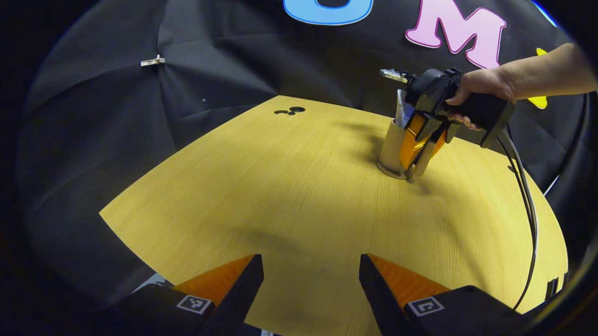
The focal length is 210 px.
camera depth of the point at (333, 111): 25.6 inches.
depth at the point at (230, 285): 3.8 inches.
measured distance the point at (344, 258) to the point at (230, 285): 6.6 inches.
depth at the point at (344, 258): 8.8 inches.
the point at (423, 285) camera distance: 3.2 inches.
